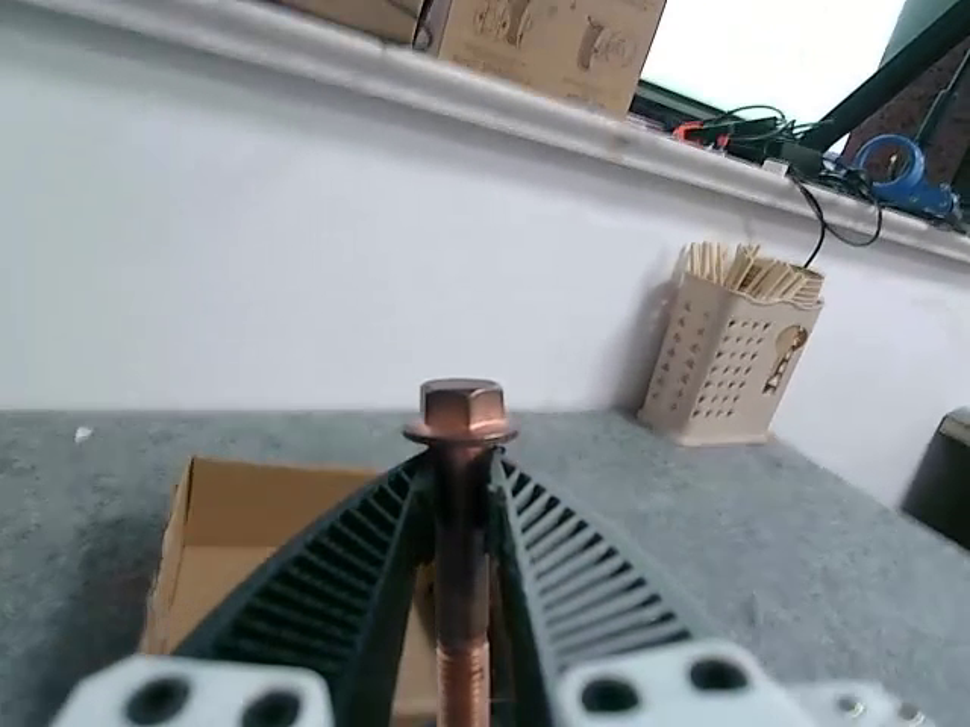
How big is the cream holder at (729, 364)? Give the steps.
Actual size: about 14.7 cm
Edge pixels: (705, 443), (750, 298)
Size in the image = sqrt((750 - 705)^2 + (443 - 298)^2) = 152 px
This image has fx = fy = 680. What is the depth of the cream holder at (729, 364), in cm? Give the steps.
Distance = focal length * actual size / size in the image = 680 * 14.7 / 152 = 65.8 cm
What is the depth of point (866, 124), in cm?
119.3
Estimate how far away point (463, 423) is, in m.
0.123
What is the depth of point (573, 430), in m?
0.613
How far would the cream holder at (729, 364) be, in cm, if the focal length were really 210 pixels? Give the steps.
Distance = focal length * actual size / size in the image = 210 * 14.7 / 152 = 20.3 cm
